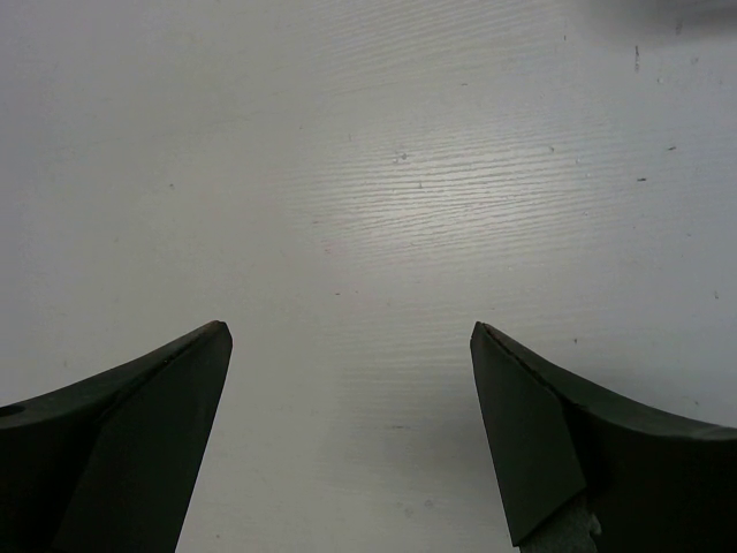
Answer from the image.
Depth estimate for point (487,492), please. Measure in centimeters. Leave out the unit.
27.9
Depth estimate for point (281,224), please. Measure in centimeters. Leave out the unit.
32.5
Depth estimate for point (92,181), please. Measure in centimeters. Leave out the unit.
38.2
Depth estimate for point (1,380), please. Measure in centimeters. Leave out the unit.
41.9
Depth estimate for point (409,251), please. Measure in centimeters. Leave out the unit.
29.5
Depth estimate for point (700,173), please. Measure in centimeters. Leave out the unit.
24.3
